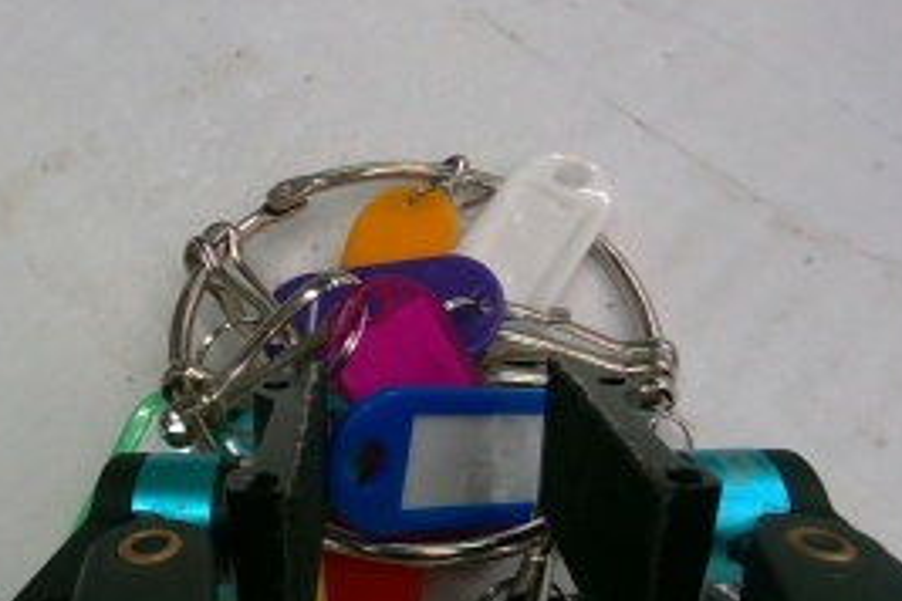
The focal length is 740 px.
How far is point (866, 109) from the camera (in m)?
0.16
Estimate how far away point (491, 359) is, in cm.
12.5
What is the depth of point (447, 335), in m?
0.11
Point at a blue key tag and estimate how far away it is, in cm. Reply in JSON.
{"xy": [434, 454], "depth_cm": 10.4}
